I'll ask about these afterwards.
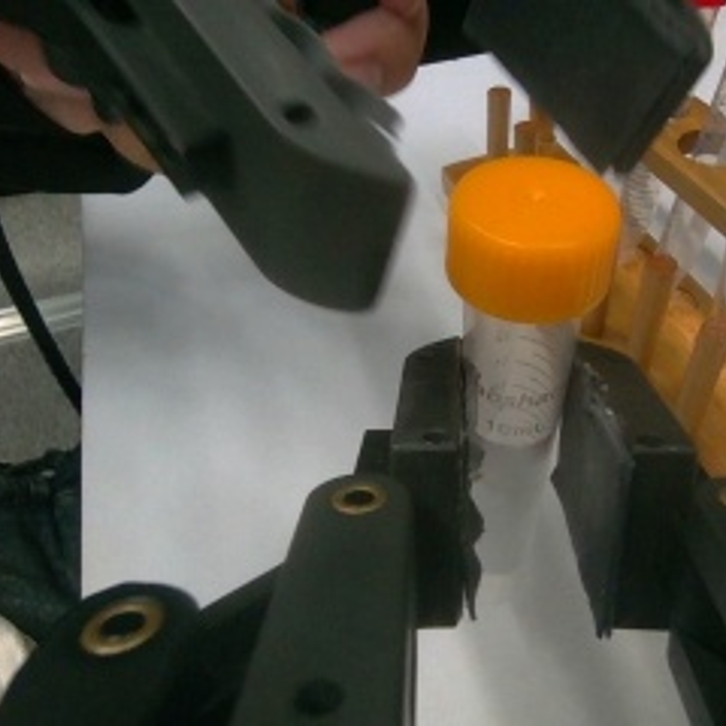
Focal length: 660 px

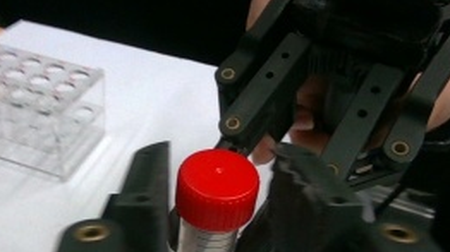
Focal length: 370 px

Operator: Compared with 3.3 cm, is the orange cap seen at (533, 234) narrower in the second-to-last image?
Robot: yes
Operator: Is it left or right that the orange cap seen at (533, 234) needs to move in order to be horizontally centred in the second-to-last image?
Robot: left
